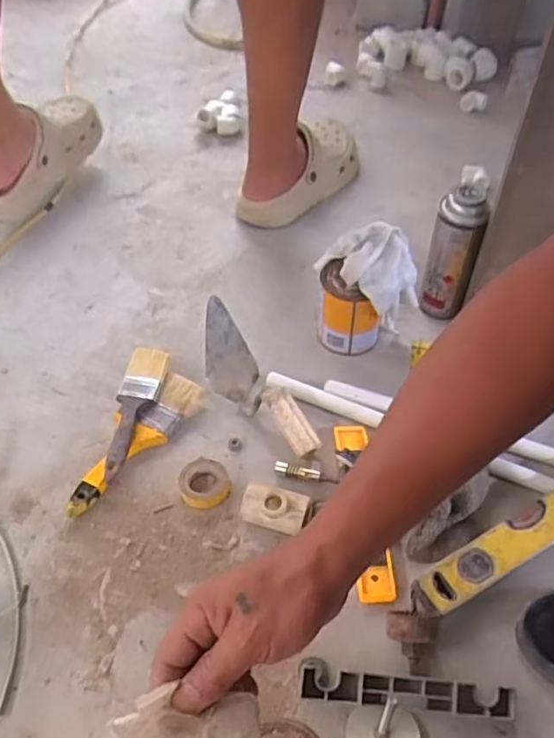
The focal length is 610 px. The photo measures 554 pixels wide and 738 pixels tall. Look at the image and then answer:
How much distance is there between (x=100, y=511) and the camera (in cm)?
68.9

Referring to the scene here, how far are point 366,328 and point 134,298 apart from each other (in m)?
0.36

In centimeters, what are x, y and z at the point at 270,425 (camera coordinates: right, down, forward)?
(-0.7, 7.3, 76.3)

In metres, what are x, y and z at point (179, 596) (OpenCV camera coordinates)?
(-0.101, 0.238, 0.619)

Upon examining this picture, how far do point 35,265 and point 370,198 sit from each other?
21.92 inches

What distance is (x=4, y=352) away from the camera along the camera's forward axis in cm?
86.9

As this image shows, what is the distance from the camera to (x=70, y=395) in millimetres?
818

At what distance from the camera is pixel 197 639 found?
353mm

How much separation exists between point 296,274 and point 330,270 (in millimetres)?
175

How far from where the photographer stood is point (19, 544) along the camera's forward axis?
669 millimetres

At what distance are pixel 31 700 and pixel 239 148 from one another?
1005mm

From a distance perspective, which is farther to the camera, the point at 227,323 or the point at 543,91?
the point at 227,323

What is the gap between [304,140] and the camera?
3.627 feet

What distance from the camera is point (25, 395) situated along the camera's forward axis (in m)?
0.82

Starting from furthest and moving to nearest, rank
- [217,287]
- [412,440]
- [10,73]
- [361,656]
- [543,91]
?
1. [10,73]
2. [217,287]
3. [543,91]
4. [361,656]
5. [412,440]

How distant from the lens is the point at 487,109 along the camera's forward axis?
1309mm

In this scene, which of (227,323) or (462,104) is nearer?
(227,323)

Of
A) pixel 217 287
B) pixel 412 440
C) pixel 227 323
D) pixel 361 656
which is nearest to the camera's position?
pixel 412 440

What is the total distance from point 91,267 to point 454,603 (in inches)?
29.60

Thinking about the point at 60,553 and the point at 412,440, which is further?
the point at 60,553

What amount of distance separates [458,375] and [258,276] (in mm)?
652

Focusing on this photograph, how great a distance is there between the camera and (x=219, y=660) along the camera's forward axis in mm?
334

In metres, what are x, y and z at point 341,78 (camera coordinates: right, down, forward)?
(0.148, -0.624, 1.436)
